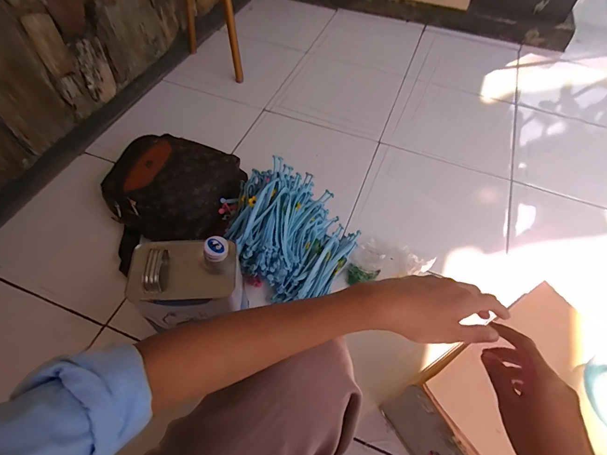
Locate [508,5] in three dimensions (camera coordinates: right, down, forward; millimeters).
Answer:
(781, -850, 1353)

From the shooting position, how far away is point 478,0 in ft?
4.509

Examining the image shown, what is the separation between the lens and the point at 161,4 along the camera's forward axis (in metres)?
1.083

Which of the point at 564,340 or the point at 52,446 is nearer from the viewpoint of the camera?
the point at 52,446

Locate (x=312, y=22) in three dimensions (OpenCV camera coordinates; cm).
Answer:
(3.6, -82.5, 140.9)

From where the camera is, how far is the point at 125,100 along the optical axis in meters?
1.044

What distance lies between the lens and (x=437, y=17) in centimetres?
143.5

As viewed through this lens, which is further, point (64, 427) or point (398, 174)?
point (398, 174)

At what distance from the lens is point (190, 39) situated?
1159 mm

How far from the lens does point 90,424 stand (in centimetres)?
21.6

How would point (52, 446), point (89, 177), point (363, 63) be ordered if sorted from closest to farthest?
point (52, 446) < point (89, 177) < point (363, 63)

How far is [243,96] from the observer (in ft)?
4.144

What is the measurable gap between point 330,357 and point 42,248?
88.8cm

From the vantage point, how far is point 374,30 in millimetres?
1426

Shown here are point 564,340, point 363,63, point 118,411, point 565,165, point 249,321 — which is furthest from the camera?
point 363,63

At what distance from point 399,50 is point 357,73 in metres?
0.205

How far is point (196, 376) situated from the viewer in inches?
11.00

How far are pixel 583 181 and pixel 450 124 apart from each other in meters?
0.407

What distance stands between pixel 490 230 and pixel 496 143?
1.111 ft

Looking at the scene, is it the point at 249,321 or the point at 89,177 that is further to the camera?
the point at 89,177

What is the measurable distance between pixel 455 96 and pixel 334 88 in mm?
400

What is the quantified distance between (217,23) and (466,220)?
3.624ft

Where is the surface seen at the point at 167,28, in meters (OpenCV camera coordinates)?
(-0.445, -0.651, 1.138)
